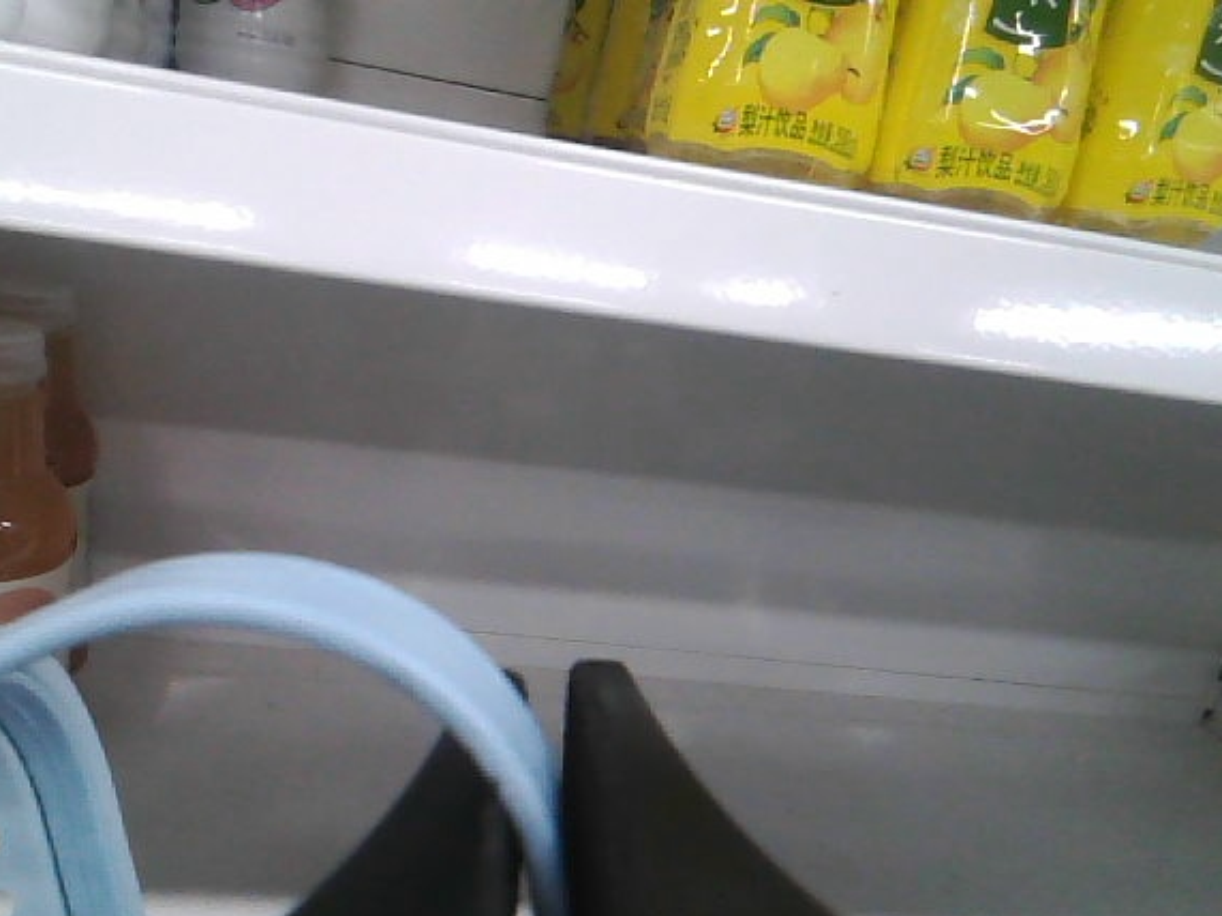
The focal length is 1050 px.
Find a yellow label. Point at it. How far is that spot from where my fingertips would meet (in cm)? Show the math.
Where the fingertips would meet: at (551, 727), depth ≈ 12.0 cm
Yellow label: at (991, 73), depth ≈ 29.2 cm
Ahead = object depth − fingertip depth = 29.2 − 12.0 = 17.2 cm
Right of the fingertips ≈ 12.2 cm
Down from the fingertips ≈ -13.8 cm
Straight-line distance = √(ahead² + right² + down²) = √(17.2² + 12.2² + (-13.8)²) = 25.2 cm
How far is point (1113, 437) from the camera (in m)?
0.629
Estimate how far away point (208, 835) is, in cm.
42.4
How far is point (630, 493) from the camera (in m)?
0.598
